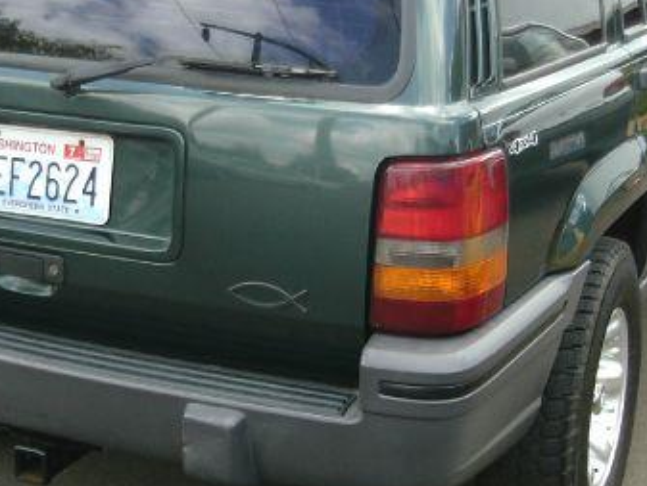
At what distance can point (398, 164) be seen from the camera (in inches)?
96.1

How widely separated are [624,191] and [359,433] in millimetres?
1170

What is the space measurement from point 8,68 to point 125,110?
1.02 ft

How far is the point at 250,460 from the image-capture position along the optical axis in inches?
99.7

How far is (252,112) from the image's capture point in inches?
98.6

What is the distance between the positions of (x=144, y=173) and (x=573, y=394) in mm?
1104

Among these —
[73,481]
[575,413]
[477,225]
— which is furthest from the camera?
[73,481]

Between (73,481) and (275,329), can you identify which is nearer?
(275,329)

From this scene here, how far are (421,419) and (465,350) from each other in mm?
161

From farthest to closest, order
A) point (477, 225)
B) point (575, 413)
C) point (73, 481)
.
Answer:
point (73, 481) > point (575, 413) > point (477, 225)

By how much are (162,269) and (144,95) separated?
0.35 meters

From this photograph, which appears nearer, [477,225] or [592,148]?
[477,225]

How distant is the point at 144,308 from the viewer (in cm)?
266

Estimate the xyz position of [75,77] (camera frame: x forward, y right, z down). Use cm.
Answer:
(258, -50, -33)

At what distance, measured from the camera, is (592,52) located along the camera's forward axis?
320 cm

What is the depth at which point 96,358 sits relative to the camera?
2.71 meters

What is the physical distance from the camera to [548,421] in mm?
2958

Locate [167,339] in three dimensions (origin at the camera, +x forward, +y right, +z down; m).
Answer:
(2.69, -0.32, 0.20)

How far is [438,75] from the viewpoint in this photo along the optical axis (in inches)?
97.2

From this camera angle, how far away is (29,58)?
8.87 feet

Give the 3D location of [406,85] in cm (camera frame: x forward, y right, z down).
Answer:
(246, 16, -30)

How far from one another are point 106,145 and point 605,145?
4.11 ft

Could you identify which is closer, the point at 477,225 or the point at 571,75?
the point at 477,225
